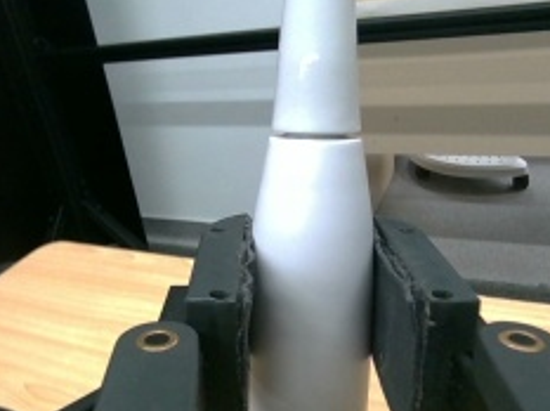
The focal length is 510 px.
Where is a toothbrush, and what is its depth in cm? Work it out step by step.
Location: (310, 286)
Endpoints: (253, 225), (371, 228)
Size in the image = √((371 − 253)² + (228 − 225)²) = 118 px
Physical size ≈ 2.2 cm
Depth = focal length × physical size ÷ size in the image = 510 × 2.2 ÷ 118 = 9.5 cm
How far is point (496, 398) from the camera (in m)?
0.064
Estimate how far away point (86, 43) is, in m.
1.305
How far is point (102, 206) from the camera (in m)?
1.540
